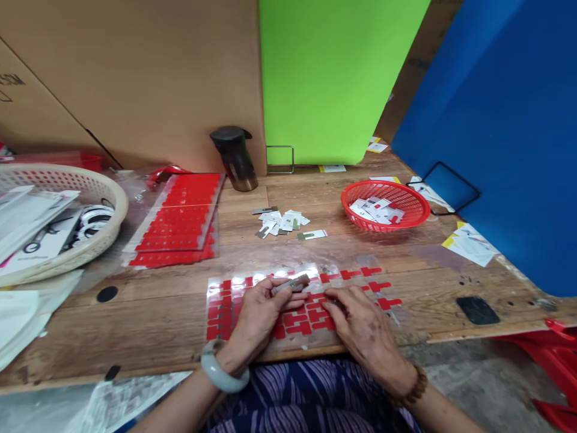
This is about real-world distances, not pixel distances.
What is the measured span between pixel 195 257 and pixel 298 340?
0.850 feet

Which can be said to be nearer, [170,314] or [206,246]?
[170,314]

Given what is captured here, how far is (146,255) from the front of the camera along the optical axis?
378mm

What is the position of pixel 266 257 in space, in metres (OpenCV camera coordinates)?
(-0.045, 0.108, 0.375)

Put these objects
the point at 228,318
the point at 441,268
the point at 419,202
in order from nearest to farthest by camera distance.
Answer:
1. the point at 228,318
2. the point at 441,268
3. the point at 419,202

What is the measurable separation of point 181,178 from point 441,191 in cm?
70.4

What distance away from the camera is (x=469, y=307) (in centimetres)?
30.8

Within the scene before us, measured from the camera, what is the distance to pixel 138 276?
1.169 feet

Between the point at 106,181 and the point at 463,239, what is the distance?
2.522ft

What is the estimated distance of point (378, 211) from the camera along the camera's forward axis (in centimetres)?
43.2

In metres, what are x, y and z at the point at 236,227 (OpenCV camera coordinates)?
(-0.119, 0.034, 0.430)

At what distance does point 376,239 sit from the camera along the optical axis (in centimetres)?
40.3

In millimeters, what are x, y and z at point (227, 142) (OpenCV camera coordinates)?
(-127, -202, 385)

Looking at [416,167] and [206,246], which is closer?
[206,246]

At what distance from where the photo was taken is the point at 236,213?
0.459 metres

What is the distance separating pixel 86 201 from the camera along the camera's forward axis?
0.442m

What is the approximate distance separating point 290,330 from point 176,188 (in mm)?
509

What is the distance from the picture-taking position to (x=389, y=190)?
17.72 inches

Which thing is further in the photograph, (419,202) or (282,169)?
(282,169)

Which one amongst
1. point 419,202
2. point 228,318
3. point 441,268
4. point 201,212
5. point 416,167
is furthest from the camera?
point 416,167

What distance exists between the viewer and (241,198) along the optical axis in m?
0.494

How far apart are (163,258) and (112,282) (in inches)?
4.00

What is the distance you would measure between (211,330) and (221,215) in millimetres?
296
